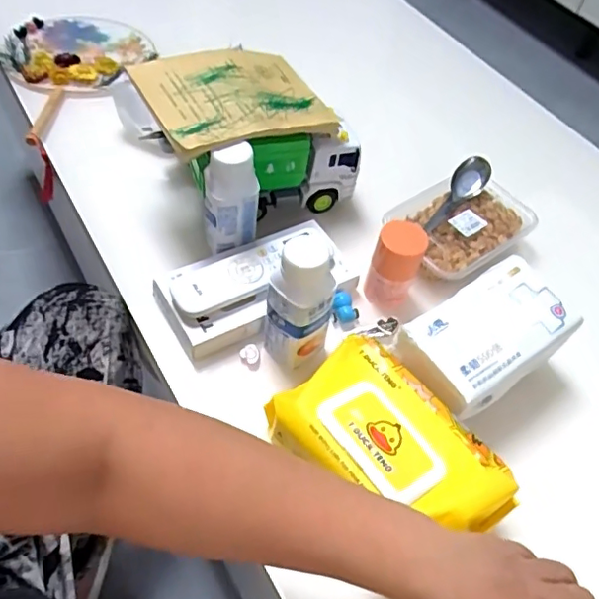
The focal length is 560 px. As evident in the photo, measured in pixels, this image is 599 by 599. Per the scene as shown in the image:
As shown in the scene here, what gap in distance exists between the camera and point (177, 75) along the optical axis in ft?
1.817

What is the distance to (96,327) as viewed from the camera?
542mm

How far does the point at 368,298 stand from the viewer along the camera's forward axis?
23.78 inches

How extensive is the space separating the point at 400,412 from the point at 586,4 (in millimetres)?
1722

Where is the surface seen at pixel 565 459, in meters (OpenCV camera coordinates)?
(0.249, 0.149, 0.523)

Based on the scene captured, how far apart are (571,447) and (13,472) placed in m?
0.481

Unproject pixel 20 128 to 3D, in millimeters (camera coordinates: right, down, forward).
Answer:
(-604, -369, 1209)

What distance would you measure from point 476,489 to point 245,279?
276mm

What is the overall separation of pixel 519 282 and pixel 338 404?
0.724 feet

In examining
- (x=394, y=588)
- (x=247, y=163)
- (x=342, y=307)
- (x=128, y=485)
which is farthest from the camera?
(x=342, y=307)

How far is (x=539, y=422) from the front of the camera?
1.751 ft

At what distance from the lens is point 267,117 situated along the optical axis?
55.5 cm

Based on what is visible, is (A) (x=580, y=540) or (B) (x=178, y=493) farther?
(A) (x=580, y=540)

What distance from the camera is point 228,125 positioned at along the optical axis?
0.530m

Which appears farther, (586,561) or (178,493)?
(586,561)

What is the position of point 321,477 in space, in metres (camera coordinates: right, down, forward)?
(0.013, 0.103, 0.323)

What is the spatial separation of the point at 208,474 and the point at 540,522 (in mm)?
338

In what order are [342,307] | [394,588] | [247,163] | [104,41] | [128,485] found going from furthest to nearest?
[104,41], [342,307], [247,163], [394,588], [128,485]

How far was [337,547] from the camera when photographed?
0.994ft

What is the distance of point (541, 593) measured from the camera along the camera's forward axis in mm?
353

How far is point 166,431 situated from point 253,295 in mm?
265

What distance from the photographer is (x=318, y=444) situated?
1.369 ft
